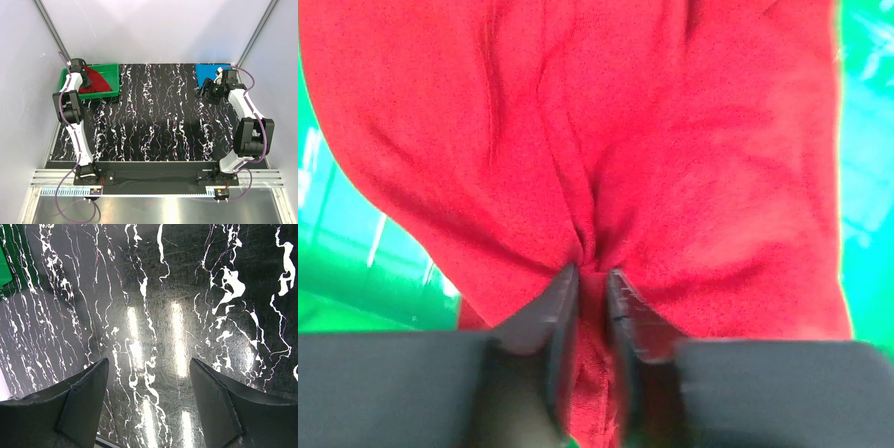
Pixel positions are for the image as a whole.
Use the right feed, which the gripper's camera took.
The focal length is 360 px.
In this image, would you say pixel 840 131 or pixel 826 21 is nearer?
pixel 826 21

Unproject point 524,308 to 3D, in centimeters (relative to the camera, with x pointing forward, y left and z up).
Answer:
(9.7, 2.0, -2.2)

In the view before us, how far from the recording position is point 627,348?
6.7 cm

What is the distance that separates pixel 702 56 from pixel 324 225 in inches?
7.19

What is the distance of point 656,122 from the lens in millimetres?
146

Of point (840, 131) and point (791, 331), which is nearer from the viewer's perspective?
point (791, 331)

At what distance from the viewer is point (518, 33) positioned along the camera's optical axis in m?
0.142

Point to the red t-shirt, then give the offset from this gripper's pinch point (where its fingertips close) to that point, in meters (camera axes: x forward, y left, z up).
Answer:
[689,168], offset (-0.005, -0.039, 0.043)

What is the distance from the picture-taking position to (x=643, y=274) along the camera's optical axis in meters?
0.143

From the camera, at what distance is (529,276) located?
142mm

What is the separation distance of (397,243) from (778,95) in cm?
18.1

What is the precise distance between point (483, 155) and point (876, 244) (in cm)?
20.3

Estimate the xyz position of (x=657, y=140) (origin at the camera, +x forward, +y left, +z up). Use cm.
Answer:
(14.5, -2.4, 3.5)

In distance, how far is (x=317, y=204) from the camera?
16.3 centimetres

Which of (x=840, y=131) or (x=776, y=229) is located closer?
(x=776, y=229)

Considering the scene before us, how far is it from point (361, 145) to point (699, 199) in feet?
0.439

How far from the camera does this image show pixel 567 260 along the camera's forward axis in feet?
0.464

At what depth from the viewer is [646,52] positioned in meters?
0.144
